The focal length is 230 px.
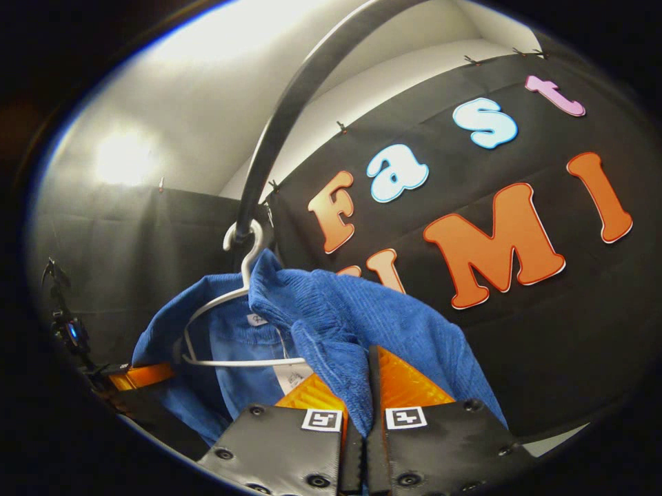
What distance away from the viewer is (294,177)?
3.722 ft

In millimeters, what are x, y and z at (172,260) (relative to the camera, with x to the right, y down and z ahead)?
(-715, 57, 801)

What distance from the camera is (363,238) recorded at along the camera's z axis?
0.82 metres

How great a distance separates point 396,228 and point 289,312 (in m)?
0.62

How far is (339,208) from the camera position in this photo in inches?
36.01

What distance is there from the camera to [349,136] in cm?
93.6

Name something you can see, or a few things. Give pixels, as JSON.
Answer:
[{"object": "hanger", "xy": [247, 271]}]

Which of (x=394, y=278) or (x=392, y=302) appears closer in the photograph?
(x=392, y=302)

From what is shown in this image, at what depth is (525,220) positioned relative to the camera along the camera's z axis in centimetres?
45.0

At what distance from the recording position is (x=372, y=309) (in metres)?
0.19

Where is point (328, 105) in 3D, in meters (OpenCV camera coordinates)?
(-0.091, -1.762, 1.932)

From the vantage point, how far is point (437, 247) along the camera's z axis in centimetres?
63.5

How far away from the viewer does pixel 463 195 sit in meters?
0.59

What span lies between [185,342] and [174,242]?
0.83 m

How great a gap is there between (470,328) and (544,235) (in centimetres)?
40.2

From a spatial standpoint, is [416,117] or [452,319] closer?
[452,319]

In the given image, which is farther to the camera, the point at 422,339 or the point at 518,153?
the point at 518,153

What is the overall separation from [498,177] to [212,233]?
1313 millimetres
